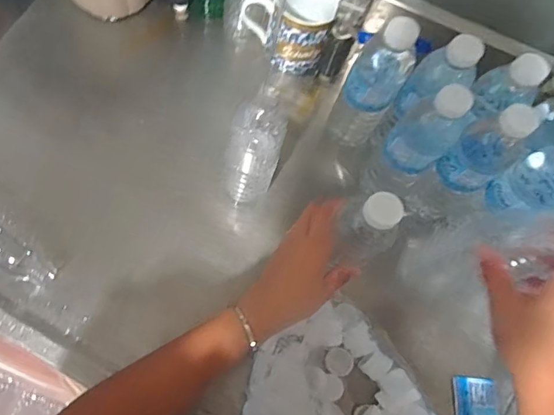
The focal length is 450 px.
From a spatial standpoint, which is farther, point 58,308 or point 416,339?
point 416,339

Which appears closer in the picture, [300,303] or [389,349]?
[300,303]

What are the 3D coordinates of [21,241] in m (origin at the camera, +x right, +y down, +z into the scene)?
(-0.314, 0.041, 0.517)

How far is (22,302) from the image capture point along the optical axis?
0.515m

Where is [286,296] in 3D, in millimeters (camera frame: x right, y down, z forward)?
(6, 87, 441)

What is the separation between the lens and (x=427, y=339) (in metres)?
0.570

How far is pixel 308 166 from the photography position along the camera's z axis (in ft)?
2.110

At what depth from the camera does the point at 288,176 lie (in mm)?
636

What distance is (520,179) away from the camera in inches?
20.30

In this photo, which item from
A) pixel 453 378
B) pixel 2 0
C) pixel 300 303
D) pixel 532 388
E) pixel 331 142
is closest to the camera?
pixel 532 388

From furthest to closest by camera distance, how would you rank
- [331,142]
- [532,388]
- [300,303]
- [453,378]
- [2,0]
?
[2,0] → [331,142] → [453,378] → [300,303] → [532,388]

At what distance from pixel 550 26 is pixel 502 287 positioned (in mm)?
452

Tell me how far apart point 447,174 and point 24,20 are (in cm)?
63.2

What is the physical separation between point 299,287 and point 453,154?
0.757ft

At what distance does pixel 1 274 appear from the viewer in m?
0.500

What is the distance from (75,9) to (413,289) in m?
0.644

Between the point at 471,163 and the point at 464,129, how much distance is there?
38mm

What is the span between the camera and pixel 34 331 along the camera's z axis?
498mm

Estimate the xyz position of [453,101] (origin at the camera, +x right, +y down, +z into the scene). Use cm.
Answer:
(16.0, -9.8, 45.8)

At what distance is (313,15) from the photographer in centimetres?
63.0

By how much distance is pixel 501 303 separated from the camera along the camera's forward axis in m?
0.388

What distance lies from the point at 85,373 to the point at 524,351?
0.437 meters

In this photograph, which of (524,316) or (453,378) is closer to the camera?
(524,316)
